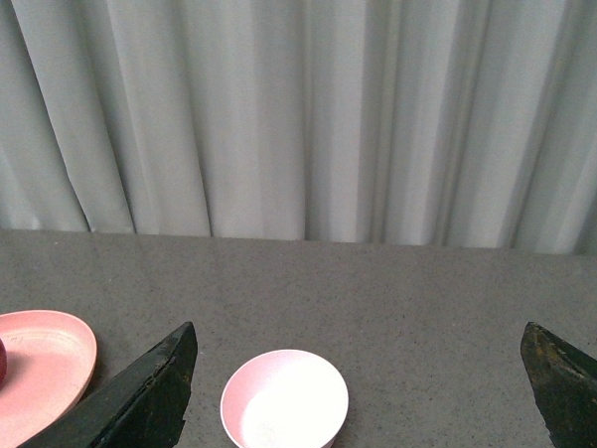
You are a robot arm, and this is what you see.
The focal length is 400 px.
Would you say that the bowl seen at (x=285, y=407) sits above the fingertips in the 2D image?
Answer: No.
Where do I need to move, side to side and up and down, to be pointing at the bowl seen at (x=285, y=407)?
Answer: Adjust 0.043 meters to the left and 0.290 meters down.
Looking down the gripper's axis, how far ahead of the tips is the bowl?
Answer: Estimated 0.198 meters.
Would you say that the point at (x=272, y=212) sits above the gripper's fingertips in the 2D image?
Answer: Yes.
